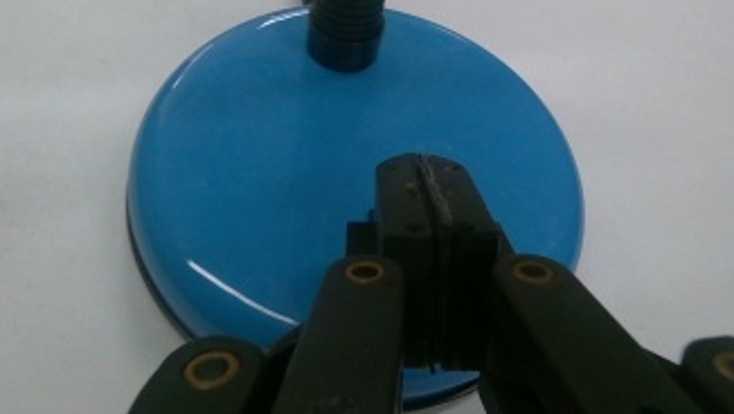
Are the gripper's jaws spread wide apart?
No, the two jaws are closed together.
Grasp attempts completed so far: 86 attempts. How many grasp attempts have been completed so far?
86 attempts
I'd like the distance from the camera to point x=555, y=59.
21.6 centimetres
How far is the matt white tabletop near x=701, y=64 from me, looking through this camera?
22.9 centimetres
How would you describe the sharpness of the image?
The image is somewhat soft, with little fine detail.
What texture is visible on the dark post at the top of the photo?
The dark post has a ribbed texture of horizontal rings.
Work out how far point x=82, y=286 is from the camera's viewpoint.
13.5 centimetres
